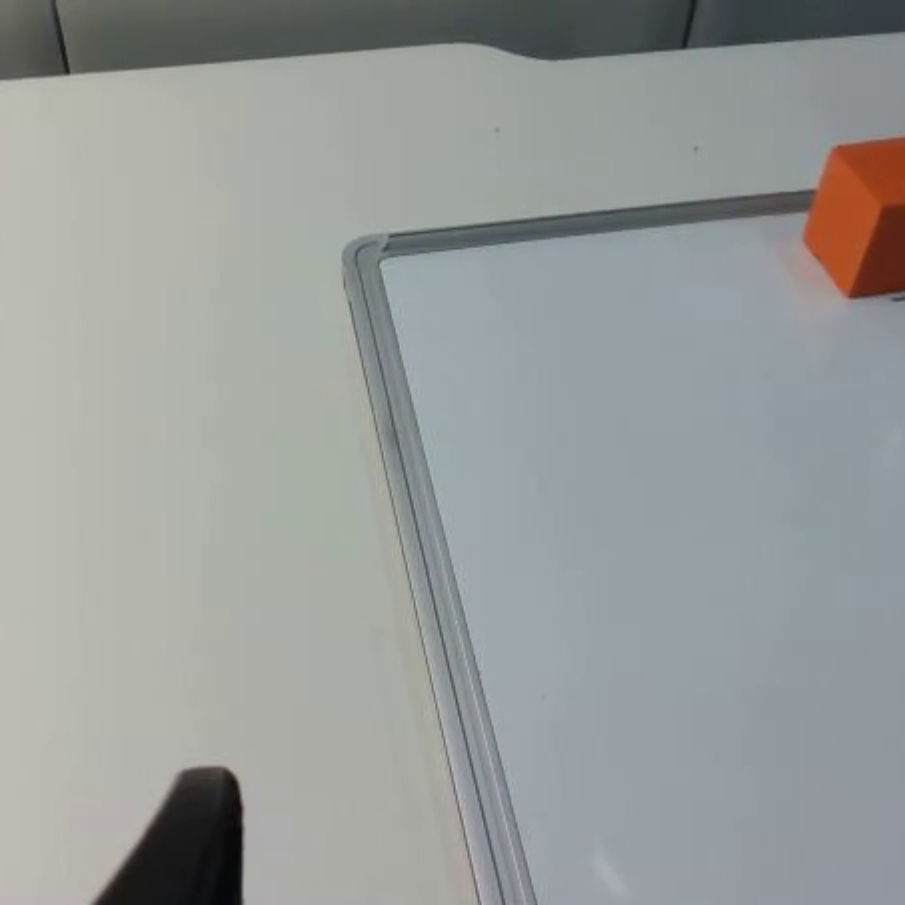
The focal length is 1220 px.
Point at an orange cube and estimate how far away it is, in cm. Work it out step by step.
Pixel: (874, 210)
Endpoints: (869, 140), (869, 294)
Apparent size = 294 - 140 = 154 px
True size ≈ 6.9 cm
Depth = focal length * true size / apparent size = 1220 * 6.9 / 154 = 54.7 cm
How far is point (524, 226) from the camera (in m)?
0.616
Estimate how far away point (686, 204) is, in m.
0.622
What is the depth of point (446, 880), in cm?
39.6
